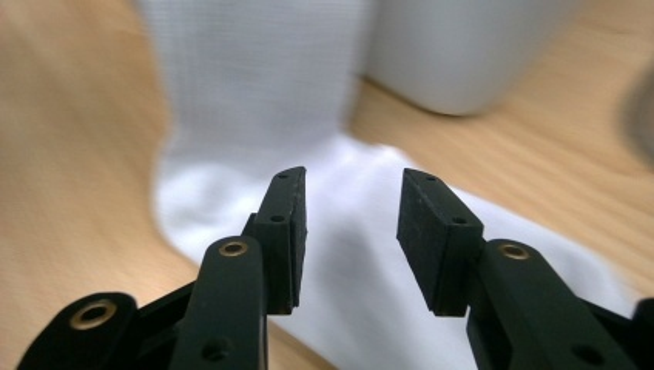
the point at (87, 51) depth estimate: 20 cm.
the point at (353, 167) depth estimate: 15 cm.
the point at (392, 22) depth estimate: 14 cm.
the point at (409, 301) depth estimate: 12 cm.
the point at (441, 22) depth estimate: 13 cm.
the point at (580, 250) depth estimate: 13 cm.
distance camera to the point at (259, 134): 15 cm.
the point at (441, 22)–the point at (580, 250) distance: 11 cm.
